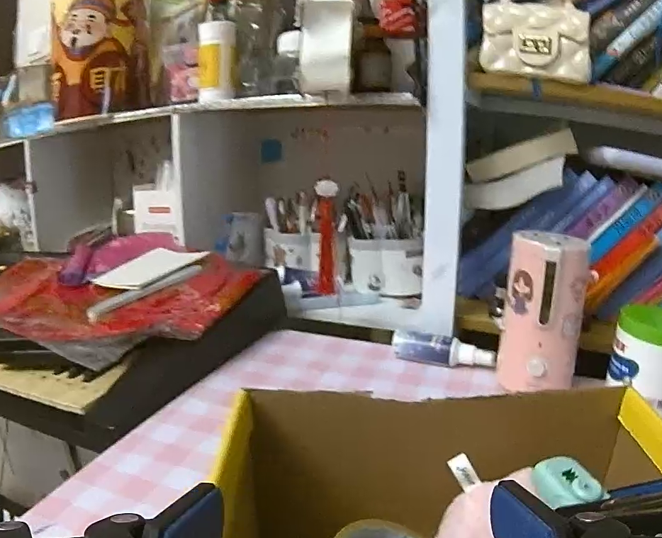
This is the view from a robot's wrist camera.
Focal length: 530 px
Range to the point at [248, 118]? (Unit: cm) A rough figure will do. 94cm.
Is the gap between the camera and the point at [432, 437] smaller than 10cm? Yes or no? No.
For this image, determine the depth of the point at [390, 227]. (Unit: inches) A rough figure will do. 32in.
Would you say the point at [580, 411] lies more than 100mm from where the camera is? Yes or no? Yes.
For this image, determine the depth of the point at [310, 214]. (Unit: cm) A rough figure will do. 89cm.
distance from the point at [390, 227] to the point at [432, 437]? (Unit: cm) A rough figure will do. 56cm.
